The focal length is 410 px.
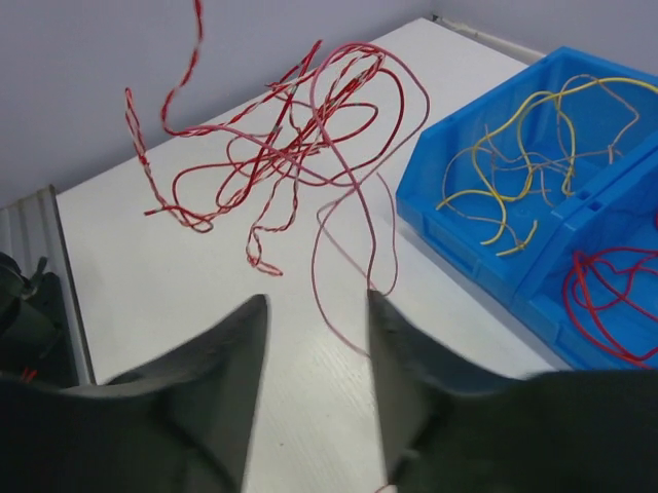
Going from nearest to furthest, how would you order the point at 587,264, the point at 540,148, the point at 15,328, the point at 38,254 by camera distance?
the point at 587,264 < the point at 15,328 < the point at 540,148 < the point at 38,254

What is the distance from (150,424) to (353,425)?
0.30m

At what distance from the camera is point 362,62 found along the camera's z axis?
682 mm

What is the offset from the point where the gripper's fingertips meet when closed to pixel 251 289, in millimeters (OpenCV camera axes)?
(-81, 24, 291)

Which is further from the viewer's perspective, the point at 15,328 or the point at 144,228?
the point at 144,228

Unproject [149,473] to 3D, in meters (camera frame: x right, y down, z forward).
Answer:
(-0.029, 0.036, 0.065)

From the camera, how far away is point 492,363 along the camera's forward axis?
1.147 feet

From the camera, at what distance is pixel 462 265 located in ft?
1.24

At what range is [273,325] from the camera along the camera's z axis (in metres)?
0.41

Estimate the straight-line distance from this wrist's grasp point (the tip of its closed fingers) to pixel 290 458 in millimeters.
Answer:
240

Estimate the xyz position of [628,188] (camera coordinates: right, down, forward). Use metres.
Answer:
(0.225, -0.046, 0.303)

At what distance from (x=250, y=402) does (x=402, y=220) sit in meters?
0.36

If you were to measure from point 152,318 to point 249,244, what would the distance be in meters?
0.13

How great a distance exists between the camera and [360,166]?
526mm

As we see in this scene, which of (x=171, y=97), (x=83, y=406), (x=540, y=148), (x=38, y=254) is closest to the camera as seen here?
(x=83, y=406)

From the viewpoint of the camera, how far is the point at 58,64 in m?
0.53

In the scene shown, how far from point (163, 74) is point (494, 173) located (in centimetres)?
48.9

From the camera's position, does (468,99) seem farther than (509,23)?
No

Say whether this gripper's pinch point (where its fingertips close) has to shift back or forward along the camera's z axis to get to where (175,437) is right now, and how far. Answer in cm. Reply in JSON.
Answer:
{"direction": "back", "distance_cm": 7.8}

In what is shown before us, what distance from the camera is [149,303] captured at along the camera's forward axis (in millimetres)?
453

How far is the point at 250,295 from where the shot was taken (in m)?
0.44

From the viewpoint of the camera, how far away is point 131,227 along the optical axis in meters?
0.53

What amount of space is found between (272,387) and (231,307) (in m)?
0.10

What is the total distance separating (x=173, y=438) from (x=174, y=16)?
0.64 metres

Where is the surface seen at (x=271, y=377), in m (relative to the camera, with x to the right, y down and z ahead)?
(-0.055, 0.119, 0.376)

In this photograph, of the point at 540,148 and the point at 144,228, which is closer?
the point at 540,148

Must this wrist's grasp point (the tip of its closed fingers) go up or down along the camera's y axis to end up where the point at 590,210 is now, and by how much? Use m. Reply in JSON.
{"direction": "up", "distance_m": 0.048}
